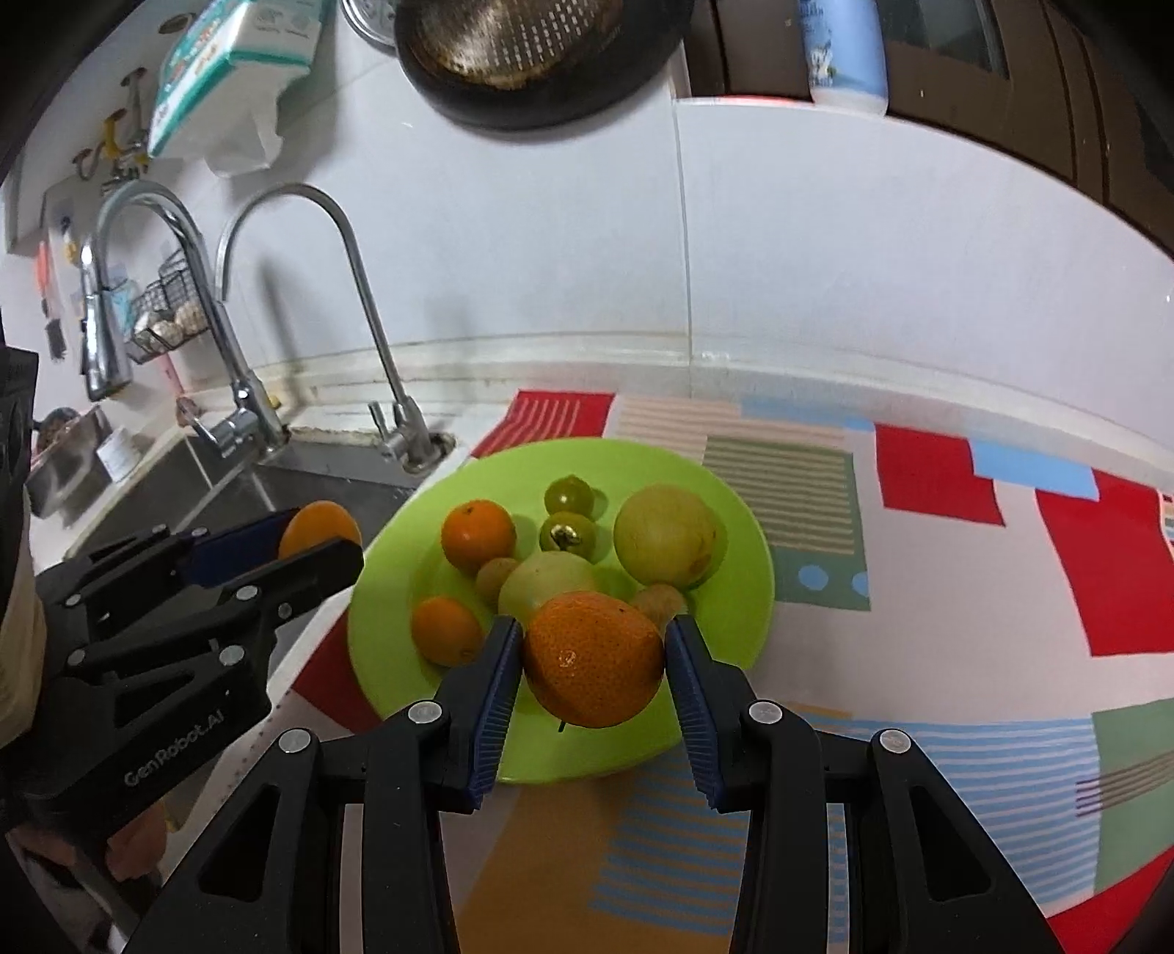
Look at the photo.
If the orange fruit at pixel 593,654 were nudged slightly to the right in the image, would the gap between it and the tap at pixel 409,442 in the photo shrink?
no
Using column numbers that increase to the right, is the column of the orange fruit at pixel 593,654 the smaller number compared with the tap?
no
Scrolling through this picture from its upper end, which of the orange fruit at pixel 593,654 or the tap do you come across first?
the tap
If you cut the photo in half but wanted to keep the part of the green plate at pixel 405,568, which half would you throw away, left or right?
right
